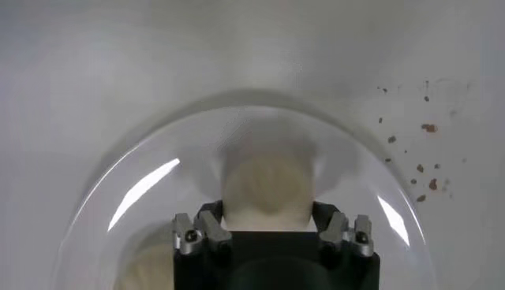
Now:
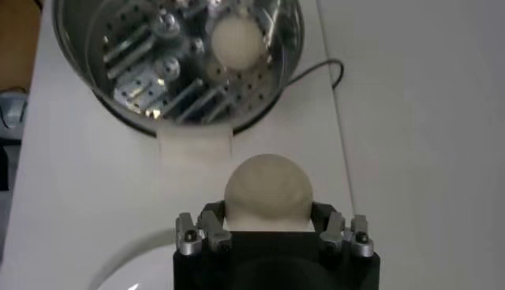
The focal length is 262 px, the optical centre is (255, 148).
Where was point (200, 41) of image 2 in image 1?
out of view
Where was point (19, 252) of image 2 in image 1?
out of view
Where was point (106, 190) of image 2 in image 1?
[112, 19]
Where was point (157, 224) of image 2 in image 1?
[202, 81]
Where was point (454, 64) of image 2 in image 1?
out of view
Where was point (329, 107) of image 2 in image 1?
out of view
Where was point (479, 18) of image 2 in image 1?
out of view
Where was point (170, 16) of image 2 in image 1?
out of view
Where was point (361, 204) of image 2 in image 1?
out of view
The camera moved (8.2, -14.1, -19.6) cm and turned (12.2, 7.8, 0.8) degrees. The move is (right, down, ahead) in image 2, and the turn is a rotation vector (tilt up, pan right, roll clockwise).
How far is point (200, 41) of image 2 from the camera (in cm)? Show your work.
Match in image 1: out of view, so can't triangulate
Depth ≈ 39.0 cm
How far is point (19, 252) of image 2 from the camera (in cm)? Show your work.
Match in image 1: out of view, so can't triangulate
Depth ≈ 39.8 cm
